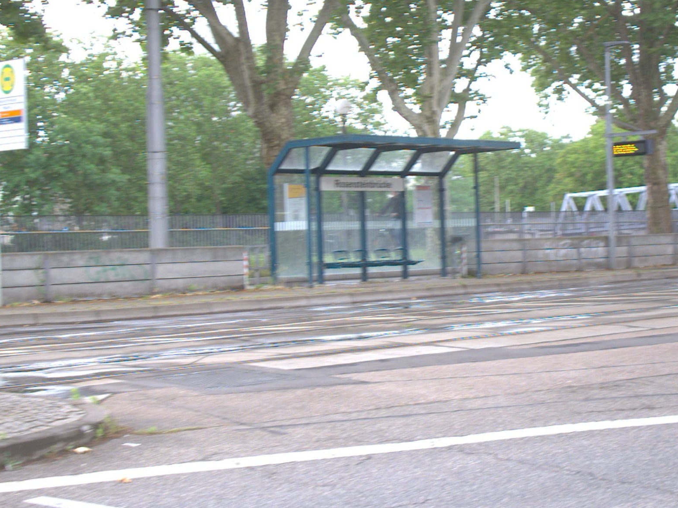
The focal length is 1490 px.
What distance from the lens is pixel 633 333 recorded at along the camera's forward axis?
1516 cm

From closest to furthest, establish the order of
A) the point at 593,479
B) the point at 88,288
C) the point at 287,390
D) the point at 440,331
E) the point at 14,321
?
the point at 593,479 → the point at 287,390 → the point at 440,331 → the point at 14,321 → the point at 88,288

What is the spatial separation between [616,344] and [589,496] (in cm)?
693

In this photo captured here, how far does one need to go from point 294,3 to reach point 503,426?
963 inches

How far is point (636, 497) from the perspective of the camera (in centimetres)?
743

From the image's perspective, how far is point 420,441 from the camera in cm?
896

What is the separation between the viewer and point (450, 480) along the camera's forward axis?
784 centimetres

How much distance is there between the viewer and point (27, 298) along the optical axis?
22.0 meters

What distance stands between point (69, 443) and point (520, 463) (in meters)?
2.55

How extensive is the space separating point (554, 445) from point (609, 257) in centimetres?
2545

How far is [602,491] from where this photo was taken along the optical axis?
770cm

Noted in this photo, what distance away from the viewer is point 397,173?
2833cm

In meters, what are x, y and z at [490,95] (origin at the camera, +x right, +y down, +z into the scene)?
(3.97, -4.12, 38.97)

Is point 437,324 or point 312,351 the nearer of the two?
point 312,351

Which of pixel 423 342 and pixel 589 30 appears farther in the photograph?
pixel 589 30

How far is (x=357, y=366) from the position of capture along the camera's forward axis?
40.4 ft

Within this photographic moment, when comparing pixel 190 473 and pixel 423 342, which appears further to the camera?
pixel 423 342

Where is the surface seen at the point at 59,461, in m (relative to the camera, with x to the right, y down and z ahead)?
(-1.53, 1.13, 8.15)

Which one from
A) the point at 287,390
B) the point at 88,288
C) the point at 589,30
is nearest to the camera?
the point at 287,390

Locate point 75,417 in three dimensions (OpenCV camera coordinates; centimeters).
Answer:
(-158, 98, 893)

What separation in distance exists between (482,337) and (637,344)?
153 cm

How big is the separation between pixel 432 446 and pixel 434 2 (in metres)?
32.6

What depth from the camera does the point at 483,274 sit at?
29189mm
